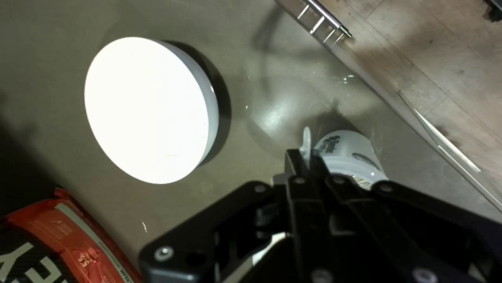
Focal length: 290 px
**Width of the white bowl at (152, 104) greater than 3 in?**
yes

